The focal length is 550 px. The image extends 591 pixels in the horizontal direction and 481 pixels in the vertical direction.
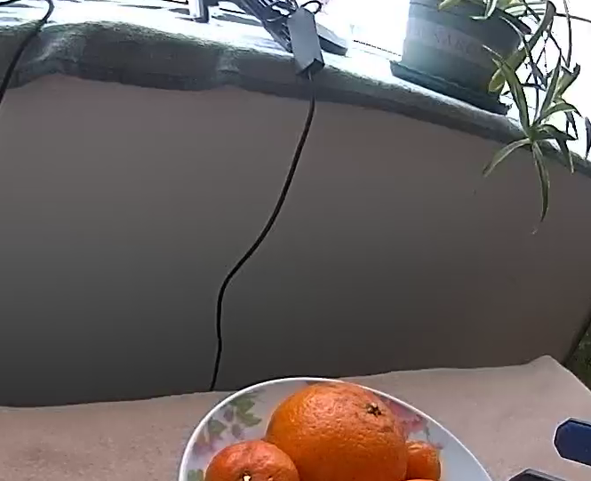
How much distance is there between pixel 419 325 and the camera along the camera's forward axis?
2.015ft

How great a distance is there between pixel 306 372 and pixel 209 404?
253 millimetres

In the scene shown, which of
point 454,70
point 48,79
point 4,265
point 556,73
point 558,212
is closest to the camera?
point 48,79

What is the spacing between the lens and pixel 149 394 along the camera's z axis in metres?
0.47

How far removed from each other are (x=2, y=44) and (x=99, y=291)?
0.20 meters

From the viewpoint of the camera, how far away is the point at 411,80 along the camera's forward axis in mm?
576

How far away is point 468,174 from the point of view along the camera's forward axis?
545mm

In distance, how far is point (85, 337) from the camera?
1.356 feet

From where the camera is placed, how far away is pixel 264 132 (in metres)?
0.42

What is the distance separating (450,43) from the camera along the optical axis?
55.3 cm

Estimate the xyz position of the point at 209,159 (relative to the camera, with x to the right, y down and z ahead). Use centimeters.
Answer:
(-6.2, -6.1, 40.5)

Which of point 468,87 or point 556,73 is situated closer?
point 556,73

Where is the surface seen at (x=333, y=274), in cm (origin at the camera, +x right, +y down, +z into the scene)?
(3.6, 3.1, 51.3)

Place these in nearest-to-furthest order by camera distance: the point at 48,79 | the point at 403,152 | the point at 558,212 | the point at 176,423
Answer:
1. the point at 176,423
2. the point at 48,79
3. the point at 403,152
4. the point at 558,212

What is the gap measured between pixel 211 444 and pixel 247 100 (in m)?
0.26

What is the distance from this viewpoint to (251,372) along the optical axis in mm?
519

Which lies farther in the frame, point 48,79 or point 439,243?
point 439,243

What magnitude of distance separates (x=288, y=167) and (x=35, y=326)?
0.24 meters

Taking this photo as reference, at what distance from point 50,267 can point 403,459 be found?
0.922 ft

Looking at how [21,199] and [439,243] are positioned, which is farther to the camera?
[439,243]

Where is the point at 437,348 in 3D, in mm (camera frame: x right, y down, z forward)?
(179, 125, 652)

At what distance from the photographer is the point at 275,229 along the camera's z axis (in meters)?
0.46

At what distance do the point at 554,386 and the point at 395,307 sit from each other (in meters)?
0.19
